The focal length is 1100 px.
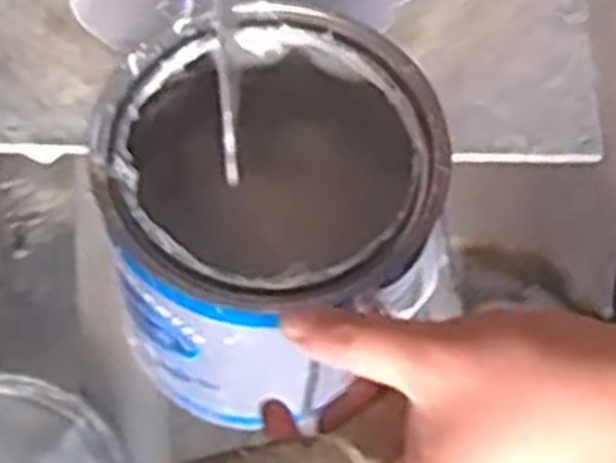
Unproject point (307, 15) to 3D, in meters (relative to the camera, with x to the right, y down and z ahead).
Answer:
(-0.001, -0.099, 0.512)

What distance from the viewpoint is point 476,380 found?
14.55 inches

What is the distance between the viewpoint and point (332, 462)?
396mm

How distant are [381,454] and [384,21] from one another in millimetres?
371

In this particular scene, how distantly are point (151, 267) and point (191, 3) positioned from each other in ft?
0.938

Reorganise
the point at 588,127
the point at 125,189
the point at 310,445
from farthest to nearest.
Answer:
the point at 588,127 > the point at 125,189 > the point at 310,445

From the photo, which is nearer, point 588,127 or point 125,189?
point 125,189

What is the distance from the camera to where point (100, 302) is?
2.038 feet

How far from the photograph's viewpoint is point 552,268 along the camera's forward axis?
1.419 m

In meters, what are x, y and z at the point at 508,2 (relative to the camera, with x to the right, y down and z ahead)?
(0.125, -0.143, 0.709)

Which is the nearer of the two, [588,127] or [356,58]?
[356,58]

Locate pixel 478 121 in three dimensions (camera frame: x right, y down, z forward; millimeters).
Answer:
(101, -65, 667)

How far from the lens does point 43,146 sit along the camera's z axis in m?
0.646

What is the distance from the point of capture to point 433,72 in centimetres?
68.2

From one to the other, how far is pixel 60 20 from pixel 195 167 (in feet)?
0.472

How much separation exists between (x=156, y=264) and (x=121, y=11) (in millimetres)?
285

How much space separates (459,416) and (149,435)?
0.838 feet

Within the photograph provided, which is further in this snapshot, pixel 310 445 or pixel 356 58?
pixel 356 58

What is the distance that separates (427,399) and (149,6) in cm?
40.2

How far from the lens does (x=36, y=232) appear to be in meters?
1.416

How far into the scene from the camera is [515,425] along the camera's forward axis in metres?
0.369

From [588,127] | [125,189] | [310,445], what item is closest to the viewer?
[310,445]

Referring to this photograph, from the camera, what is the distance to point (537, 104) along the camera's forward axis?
674 mm
